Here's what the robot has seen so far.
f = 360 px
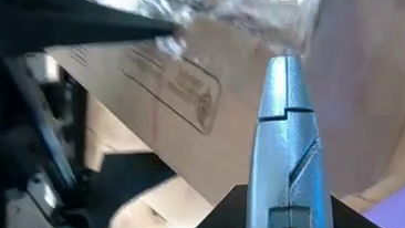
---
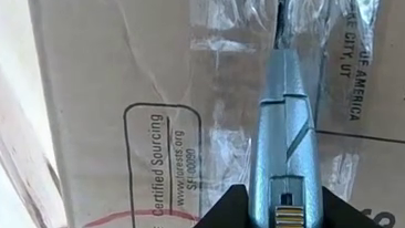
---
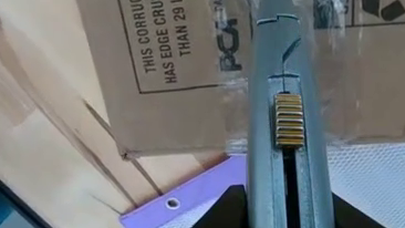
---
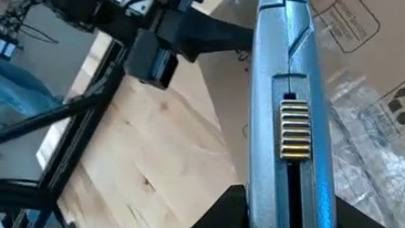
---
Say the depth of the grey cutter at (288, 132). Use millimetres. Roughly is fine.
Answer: 79 millimeters.
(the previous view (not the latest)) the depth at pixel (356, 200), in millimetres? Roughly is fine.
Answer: 293 millimeters.
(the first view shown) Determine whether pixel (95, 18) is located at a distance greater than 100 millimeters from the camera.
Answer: Yes.
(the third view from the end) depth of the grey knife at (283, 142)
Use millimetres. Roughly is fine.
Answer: 82 millimeters.
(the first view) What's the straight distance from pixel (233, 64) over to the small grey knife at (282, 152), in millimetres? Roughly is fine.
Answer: 97 millimeters.
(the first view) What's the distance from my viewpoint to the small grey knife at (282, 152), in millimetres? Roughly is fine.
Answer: 70 millimeters.
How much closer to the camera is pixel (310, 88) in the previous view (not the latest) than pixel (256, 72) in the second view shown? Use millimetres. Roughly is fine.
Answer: 34 millimeters.
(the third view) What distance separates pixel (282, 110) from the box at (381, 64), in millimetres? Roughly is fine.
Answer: 81 millimeters.
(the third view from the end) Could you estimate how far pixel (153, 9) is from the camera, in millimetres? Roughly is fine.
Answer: 116 millimeters.
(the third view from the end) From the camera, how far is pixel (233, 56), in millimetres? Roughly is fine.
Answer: 115 millimeters.
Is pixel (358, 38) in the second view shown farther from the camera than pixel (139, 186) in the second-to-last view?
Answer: No.
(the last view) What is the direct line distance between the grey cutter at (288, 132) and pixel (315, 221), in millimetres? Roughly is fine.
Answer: 20 millimeters.
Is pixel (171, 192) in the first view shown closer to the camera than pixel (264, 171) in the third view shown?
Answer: No.
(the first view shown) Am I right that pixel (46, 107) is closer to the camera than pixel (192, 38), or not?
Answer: No.
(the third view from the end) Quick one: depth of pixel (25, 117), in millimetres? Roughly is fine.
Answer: 290 millimeters.
